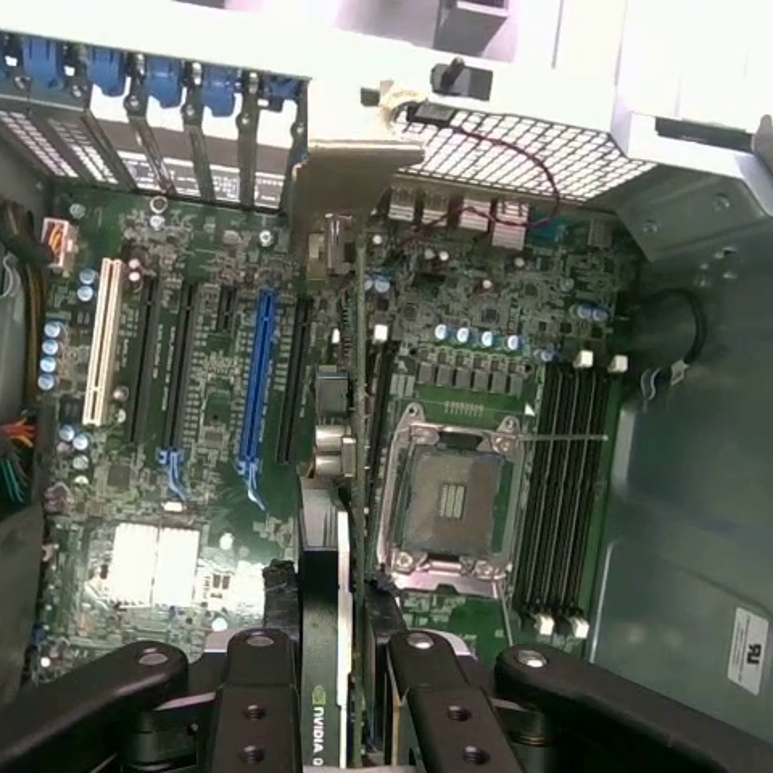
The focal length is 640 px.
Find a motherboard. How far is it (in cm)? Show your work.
Pixel: (200, 369)
Endpoints: (56, 434), (608, 440)
Span in pixels = √((608 - 56)² + (440 - 434)²) = 552 px
Real span ≈ 30.3 cm
Distance from the camera = focal length · real span / span in pixels = 640 · 30.3 / 552 = 35.1 cm
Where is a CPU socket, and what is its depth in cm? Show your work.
Pixel: (451, 482)
Endpoints: (438, 586), (458, 426)
Span in pixels = √((458 - 438)² + (586 - 426)²) = 161 px
Real span ≈ 8.9 cm
Distance from the camera = focal length · real span / span in pixels = 640 · 8.9 / 161 = 35.4 cm
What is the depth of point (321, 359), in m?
0.35
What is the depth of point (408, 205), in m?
0.33
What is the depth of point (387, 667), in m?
0.11
